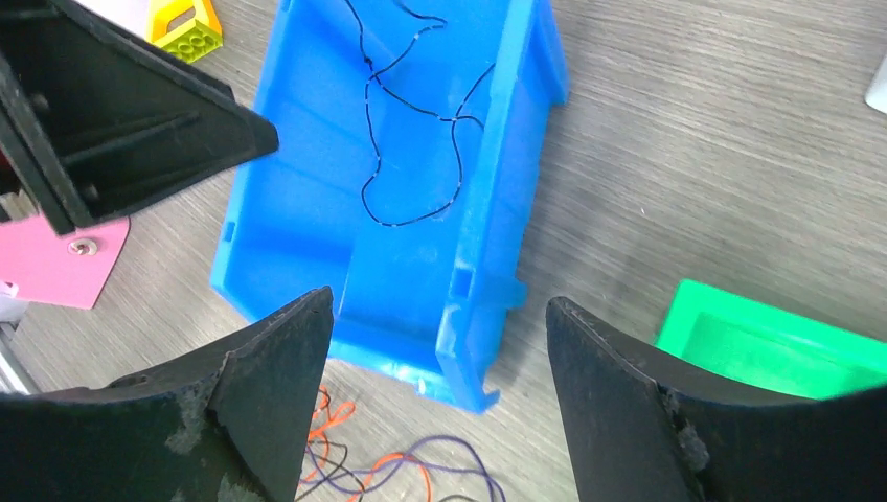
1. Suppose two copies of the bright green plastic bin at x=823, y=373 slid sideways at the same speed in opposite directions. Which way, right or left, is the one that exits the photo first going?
right
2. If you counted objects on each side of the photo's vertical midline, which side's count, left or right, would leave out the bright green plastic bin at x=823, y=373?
left
